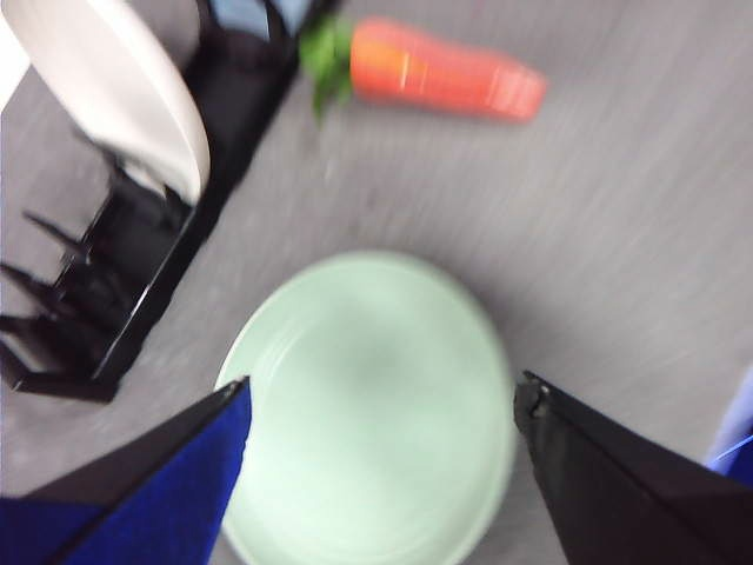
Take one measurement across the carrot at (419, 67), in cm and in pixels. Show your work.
Physical span ≈ 17.1 cm
Endpoints: (304, 63), (537, 72)
Span in pixels = sqrt((537 - 304)^2 + (72 - 63)^2) = 233 px
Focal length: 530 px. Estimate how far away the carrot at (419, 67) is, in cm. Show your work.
Distance = focal length * physical span / span in pixels = 530 * 17.1 / 233 = 38.9 cm
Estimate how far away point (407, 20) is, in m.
0.413
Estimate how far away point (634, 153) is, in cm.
31.7
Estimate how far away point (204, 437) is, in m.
0.103
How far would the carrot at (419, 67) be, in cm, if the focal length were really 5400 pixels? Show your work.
Distance = focal length * physical span / span in pixels = 5400 * 17.1 / 233 = 396.3 cm
